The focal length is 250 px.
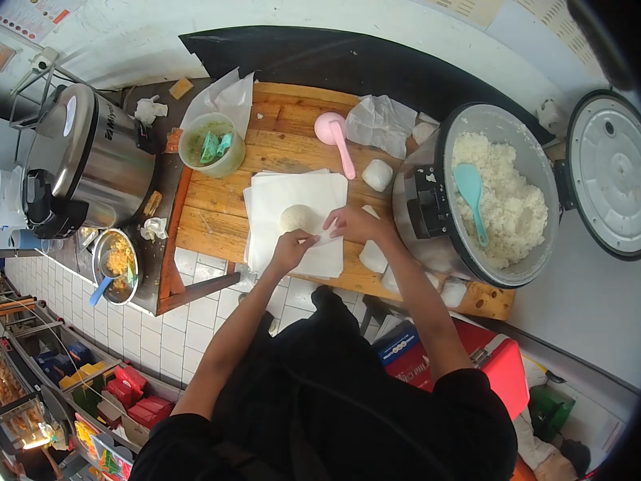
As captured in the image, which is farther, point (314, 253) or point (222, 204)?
point (314, 253)

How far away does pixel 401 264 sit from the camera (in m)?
0.454

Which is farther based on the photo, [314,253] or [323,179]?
[314,253]

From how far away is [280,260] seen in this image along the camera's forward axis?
1.666ft

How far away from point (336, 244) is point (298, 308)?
0.773m

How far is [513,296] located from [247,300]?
0.904 m

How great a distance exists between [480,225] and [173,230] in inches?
32.08

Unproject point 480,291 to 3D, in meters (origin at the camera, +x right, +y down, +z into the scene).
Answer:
(0.541, 0.161, 0.682)

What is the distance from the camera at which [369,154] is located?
0.676m

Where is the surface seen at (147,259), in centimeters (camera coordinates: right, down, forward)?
(-51.8, 5.6, 60.9)

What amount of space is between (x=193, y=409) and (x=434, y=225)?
1.454ft

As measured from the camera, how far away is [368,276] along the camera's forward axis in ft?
2.263

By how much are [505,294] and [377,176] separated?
2.073ft

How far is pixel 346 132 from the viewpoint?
0.654 meters

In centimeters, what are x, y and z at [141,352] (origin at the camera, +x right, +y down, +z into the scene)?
(-143.0, 92.0, 145.3)

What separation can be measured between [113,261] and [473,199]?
3.380 ft

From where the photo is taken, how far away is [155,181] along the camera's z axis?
1.968 feet

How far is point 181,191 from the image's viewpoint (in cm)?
63.5

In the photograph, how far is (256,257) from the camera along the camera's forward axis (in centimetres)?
67.6

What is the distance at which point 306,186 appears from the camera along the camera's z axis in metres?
0.682
